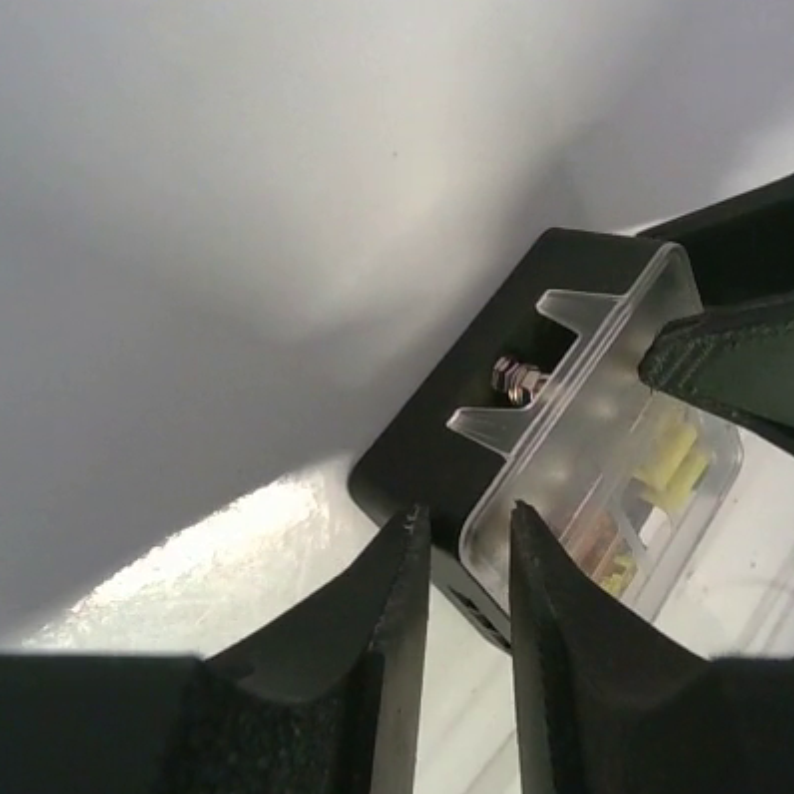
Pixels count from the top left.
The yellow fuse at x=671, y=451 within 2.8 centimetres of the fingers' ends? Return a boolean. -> False
